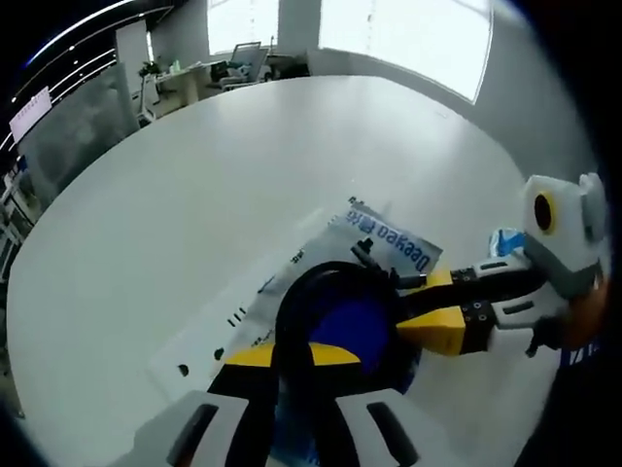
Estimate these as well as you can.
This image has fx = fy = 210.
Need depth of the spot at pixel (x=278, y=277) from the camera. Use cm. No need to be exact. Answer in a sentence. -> The distance between the lens and the spot at pixel (x=278, y=277) is 17 centimetres.
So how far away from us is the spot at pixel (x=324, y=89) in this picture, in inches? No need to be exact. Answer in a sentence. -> The camera is separated from the spot at pixel (x=324, y=89) by 19 inches.
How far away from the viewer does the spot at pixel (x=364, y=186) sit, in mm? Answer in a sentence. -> Measured from the camera, the spot at pixel (x=364, y=186) is 234 millimetres away.
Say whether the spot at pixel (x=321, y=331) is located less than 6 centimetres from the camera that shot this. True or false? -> false
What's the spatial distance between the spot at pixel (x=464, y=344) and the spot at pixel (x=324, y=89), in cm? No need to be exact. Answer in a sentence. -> In the real scene, the spot at pixel (x=464, y=344) and the spot at pixel (x=324, y=89) are separated by 65 centimetres, point to point.
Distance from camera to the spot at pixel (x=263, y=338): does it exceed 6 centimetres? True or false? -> true
